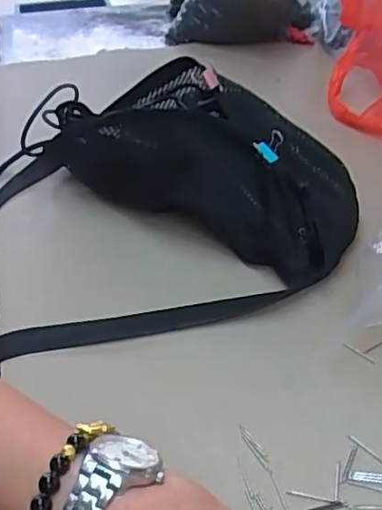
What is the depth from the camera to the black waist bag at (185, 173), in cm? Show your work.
Edges: (63, 104), (352, 241)
Physical size across the view ≈ 26.8 cm
Size in the image = √((352 − 63)² + (241 − 104)²) = 320 px
Focal length ≈ 600 px
Depth = focal length × physical size ÷ size in the image = 600 × 26.8 ÷ 320 = 50.2 cm
